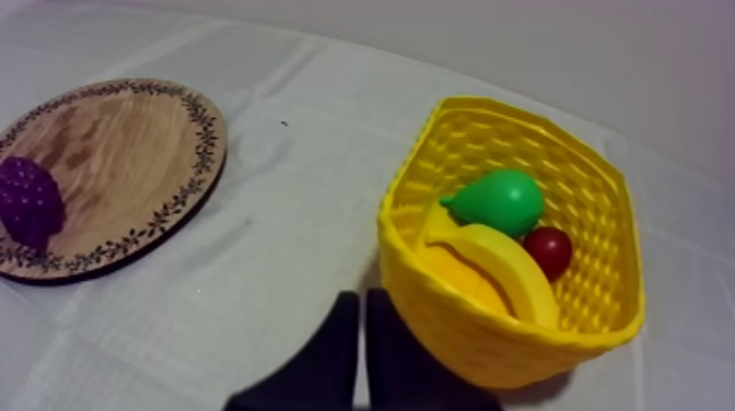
Compare the surface at (229, 160) with the surface at (51, 301): which one is closer to the camera? The surface at (51, 301).
Distance, the surface at (253, 379) to the surface at (123, 96)? (Unit: mm) No need to be exact. About 375 millimetres.
does the camera sit more than 400 millimetres from the surface at (536, 107) Yes.
the surface at (205, 211) further from lens than the surface at (253, 379) Yes.
For this photo, is the surface at (123, 96) or the surface at (618, 243) closer to the camera? The surface at (618, 243).
what's the real distance the surface at (536, 107) to the surface at (618, 243)
(Unit: mm) No need to be exact. About 347 millimetres.
Determine the distance from the surface at (229, 160) to the surface at (205, 211). (Unit: mm) No need to be exact. About 70 millimetres.
